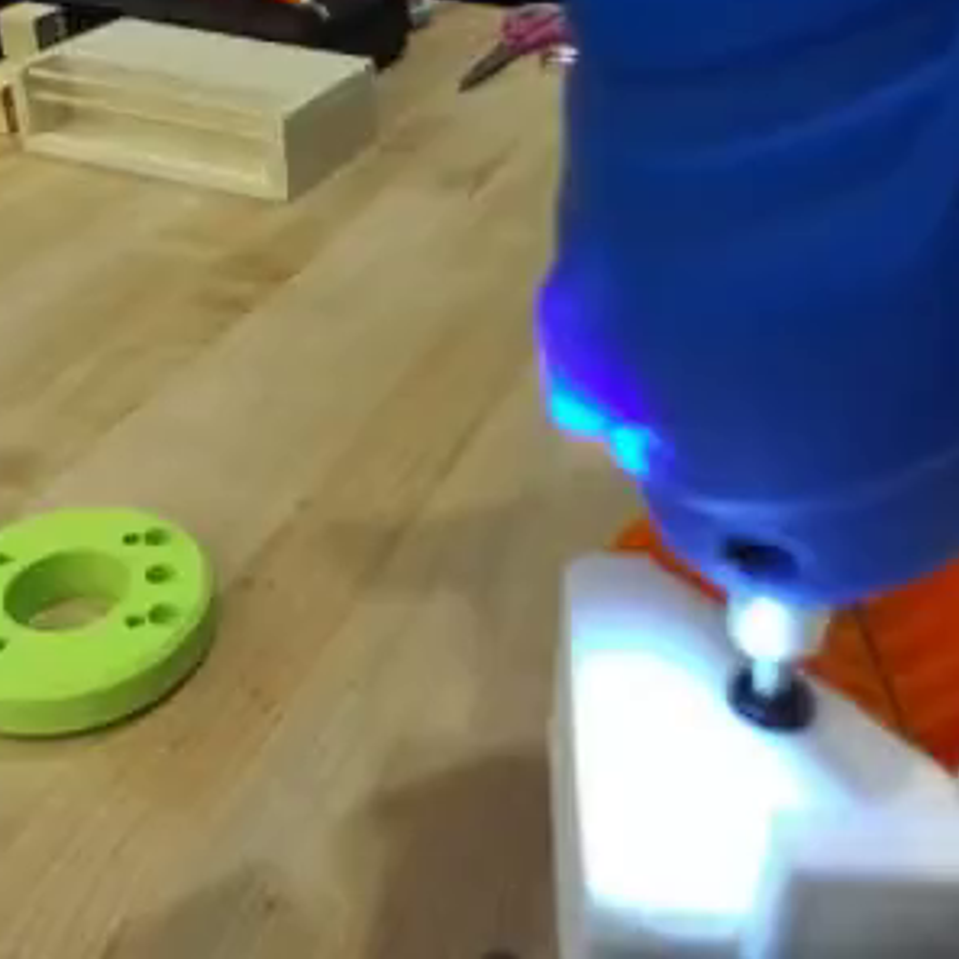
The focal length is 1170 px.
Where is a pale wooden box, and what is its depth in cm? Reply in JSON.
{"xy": [185, 104], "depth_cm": 67.6}
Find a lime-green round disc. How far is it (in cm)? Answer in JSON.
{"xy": [43, 670], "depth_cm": 34.1}
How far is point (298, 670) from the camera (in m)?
0.372
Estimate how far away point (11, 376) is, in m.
0.507
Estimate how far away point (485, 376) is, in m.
0.521
